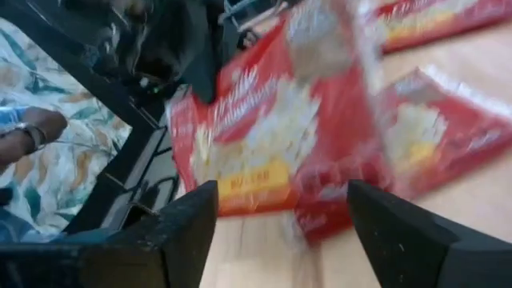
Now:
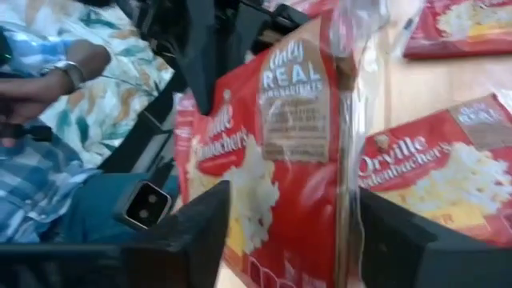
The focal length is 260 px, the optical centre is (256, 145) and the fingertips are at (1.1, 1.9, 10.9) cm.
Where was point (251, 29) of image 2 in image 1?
[235, 38]
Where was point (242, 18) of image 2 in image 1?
[226, 33]
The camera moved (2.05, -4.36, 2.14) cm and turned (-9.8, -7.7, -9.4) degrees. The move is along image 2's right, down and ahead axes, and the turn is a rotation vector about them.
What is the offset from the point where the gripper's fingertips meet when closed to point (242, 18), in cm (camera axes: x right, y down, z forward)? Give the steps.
In image 1: (226, 33)
Lens distortion: small
Without the rotation = (226, 33) rotated by (9.8, 7.7, 9.4) degrees = (284, -25)
Shift in y = -25 - 18 = -43 px
Pixels from centre = -25 - 145 = -170 px
Depth = (focal length * move down - pixels from centre * move ahead) / shift = (260 * (-4.36) - (-170) * 2.14) / (-43) = (-1133.6 - (-363.8)) / (-43) = -769.8 / (-43) = 17.9 cm
Right of the camera = (x - centre x) * depth / focal length = (242 - 256) * 17.9 / 260 = -1.0 cm
Down from the camera = (y - centre y) * depth / focal length = (18 - 145) * 17.9 / 260 = -8.7 cm
From the fingertips = (right, down, depth) - fingertips = (-1.0, -8.7, 17.9) - (1.1, 1.9, 10.9) = (-2.1, -10.6, 7.0) cm
Between the fingers? no
